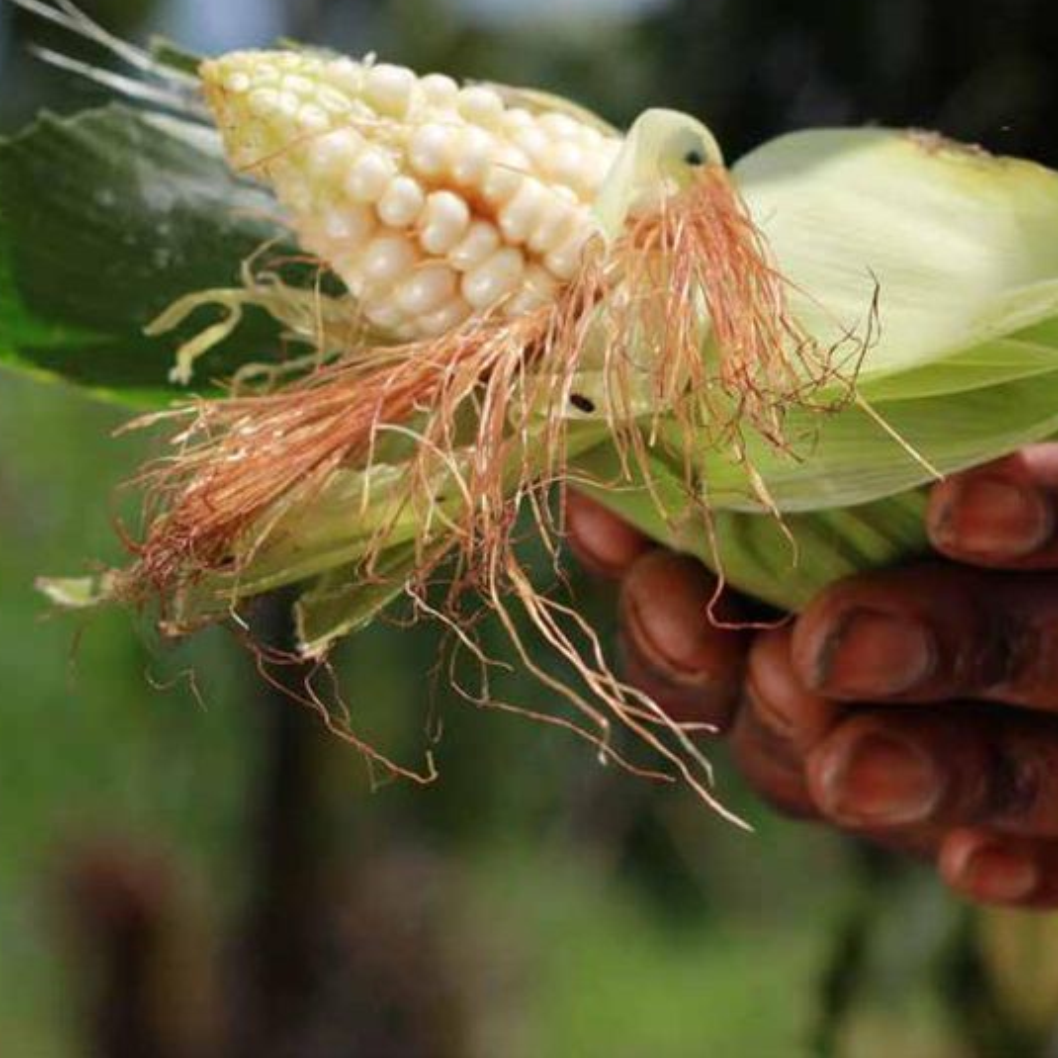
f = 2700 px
The estimated depth of the corn cob at pixel <414, 182> from the camera is 0.385 m.
The estimated depth of the point at <833, 600> from the camera is 0.422 m.
The estimated depth of the point at <966, 519> from the camera is 0.415 m.
The estimated depth of the point at <675, 315> from the camera is 0.385 m.
The estimated depth of the point at <358, 119> from the camera is 0.388 m.
The vector from the corn cob at pixel <414, 182> to the point at <358, 119> has a length of 0.013 m.
The direct distance between the point at <966, 519> and the point at <833, 600> works out to 0.025 m.
